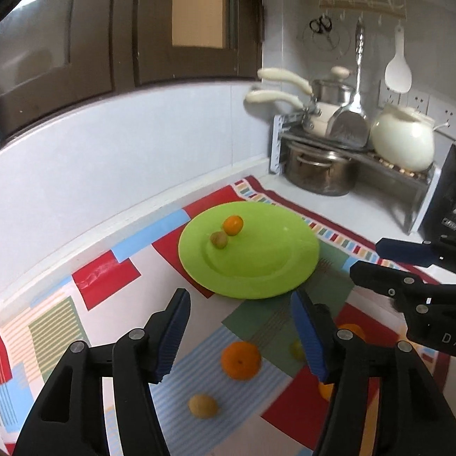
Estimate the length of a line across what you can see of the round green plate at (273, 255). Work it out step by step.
Physical size ~ 21.2 cm
Opposite edges: (179, 243), (318, 256)
Size in the image = sqrt((318 - 179)**2 + (256 - 243)**2) = 140 px
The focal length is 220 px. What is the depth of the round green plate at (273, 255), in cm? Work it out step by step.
Distance = focal length * physical size / size in the image = 220 * 21.2 / 140 = 33.3 cm
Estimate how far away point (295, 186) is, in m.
0.521
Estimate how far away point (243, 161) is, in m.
0.495
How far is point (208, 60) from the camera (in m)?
0.343
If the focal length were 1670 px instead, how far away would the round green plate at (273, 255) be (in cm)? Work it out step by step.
Distance = focal length * physical size / size in the image = 1670 * 21.2 / 140 = 252.9 cm
